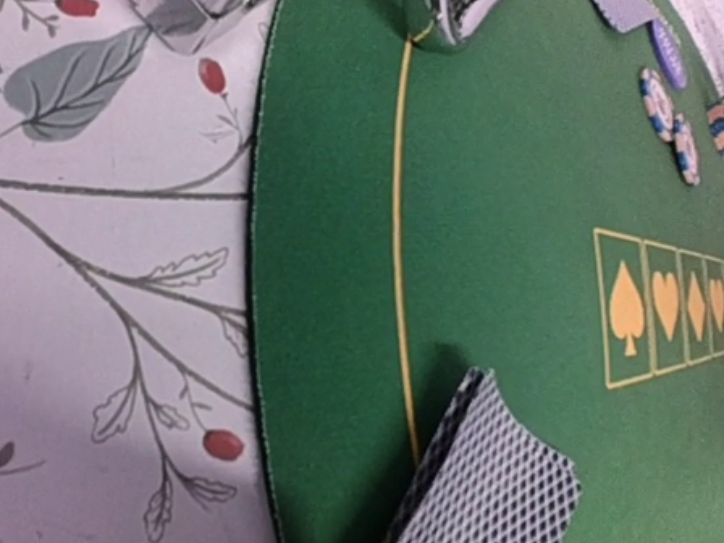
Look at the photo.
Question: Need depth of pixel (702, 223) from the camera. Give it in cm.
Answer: 27.2 cm

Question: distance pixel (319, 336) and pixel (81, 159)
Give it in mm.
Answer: 55 mm

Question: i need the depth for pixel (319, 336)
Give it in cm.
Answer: 10.6 cm

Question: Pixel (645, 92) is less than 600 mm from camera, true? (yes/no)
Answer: yes

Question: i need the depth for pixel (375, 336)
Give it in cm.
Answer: 11.5 cm

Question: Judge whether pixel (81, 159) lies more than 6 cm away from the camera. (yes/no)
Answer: yes

